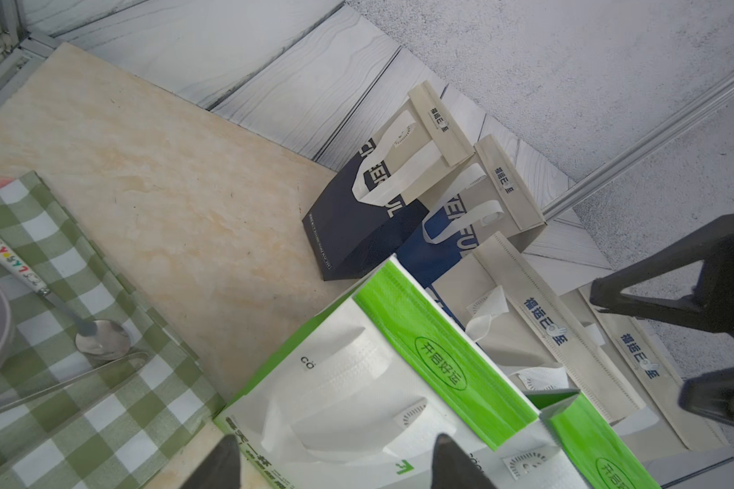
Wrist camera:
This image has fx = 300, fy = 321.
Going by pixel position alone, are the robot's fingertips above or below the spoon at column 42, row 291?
The robot's fingertips appear below the spoon at column 42, row 291 in the picture.
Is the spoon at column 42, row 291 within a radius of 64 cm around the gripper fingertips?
yes
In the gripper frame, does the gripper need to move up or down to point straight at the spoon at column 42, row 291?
The gripper should go down.
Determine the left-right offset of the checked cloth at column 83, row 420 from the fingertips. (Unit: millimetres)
Maybe 205 mm left.
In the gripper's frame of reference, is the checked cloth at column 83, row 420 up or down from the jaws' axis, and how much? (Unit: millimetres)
You'd move 128 mm down.
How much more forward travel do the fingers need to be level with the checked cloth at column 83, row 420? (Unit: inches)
4.3 in forward.
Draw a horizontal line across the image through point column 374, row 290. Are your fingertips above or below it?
The fingertips appear below point column 374, row 290 in the image.
